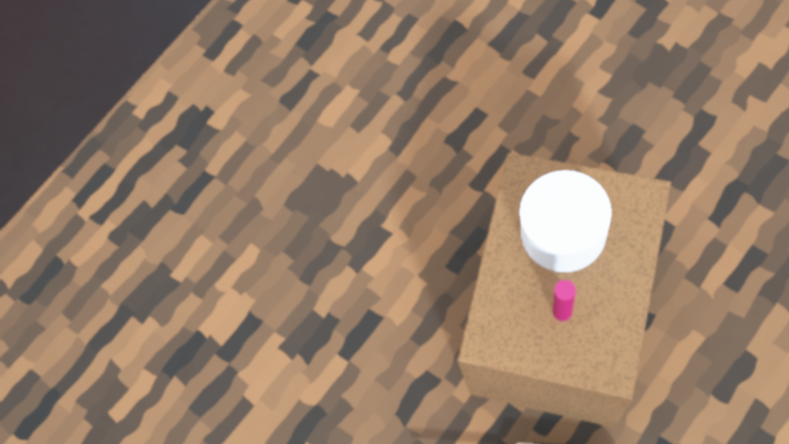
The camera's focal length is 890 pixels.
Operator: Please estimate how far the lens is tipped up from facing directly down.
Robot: 23 degrees
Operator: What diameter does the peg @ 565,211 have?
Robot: 35 mm
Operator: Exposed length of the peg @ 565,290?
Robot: 31 mm
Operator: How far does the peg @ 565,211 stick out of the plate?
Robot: 23 mm
